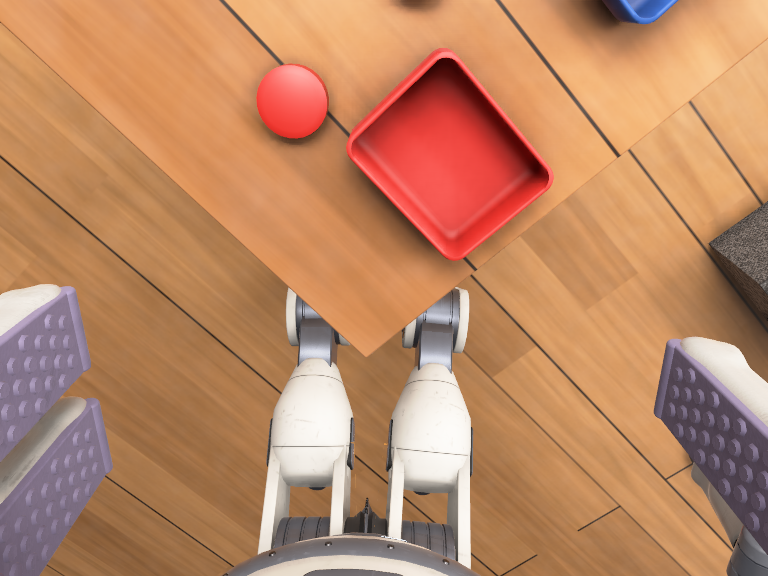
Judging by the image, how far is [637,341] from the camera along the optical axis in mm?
1347

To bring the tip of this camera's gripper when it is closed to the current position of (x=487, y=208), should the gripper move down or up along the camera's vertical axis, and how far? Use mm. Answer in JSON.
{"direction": "up", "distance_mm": 73}

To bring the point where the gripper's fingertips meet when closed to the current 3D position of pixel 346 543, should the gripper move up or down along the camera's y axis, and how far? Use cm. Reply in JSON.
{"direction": "down", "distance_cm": 19.6}

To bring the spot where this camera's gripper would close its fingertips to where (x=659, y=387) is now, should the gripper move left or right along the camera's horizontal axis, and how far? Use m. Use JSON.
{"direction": "right", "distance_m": 0.060}

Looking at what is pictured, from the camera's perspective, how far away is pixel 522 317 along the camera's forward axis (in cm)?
132.9

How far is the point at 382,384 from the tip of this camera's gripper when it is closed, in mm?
1298

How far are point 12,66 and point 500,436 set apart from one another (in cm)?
127.9

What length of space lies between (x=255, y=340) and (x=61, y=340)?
1279mm

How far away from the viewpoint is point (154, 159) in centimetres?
40.8

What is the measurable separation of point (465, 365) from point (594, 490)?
498 mm

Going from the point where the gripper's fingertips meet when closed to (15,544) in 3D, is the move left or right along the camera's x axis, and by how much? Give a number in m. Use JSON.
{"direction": "left", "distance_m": 0.061}

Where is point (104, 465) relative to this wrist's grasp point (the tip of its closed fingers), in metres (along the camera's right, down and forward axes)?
(-0.060, 0.020, 0.003)

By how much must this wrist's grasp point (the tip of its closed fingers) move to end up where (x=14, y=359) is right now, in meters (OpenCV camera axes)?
(-0.060, -0.007, -0.030)

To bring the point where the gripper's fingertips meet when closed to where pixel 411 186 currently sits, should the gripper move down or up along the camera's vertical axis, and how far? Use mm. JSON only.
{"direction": "up", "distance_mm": 87}

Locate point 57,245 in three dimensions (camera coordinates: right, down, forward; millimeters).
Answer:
(-686, -89, 1286)

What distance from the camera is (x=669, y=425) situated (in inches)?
5.03

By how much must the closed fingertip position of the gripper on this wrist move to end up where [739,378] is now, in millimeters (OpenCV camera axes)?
(66, -3, -20)

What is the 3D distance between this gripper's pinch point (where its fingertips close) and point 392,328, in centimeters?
32.7

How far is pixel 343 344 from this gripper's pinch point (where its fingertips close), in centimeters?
75.4

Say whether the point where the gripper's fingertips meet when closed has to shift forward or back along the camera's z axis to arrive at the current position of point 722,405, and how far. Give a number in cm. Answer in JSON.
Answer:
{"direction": "back", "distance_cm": 2.3}
